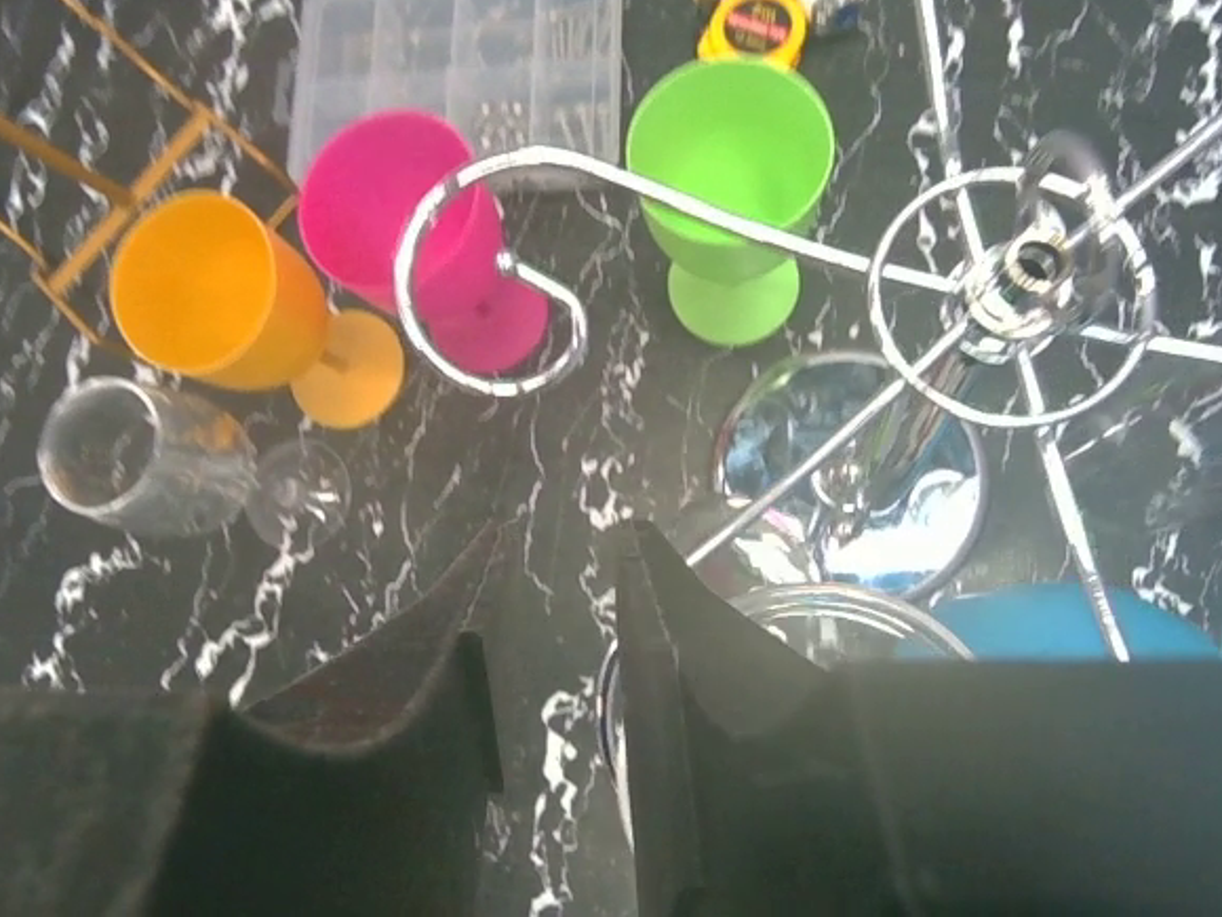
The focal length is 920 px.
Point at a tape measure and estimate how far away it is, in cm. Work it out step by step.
Location: (759, 15)
Edges: (711, 19), (806, 28)
Span in the image = √((806 - 711)² + (28 - 19)²) = 95 px
Actual span ≈ 5.6 cm
Depth = focal length × actual span / span in the image = 920 × 5.6 / 95 = 54.2 cm
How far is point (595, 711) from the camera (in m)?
0.50
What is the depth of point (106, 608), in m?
0.57
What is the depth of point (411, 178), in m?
0.44
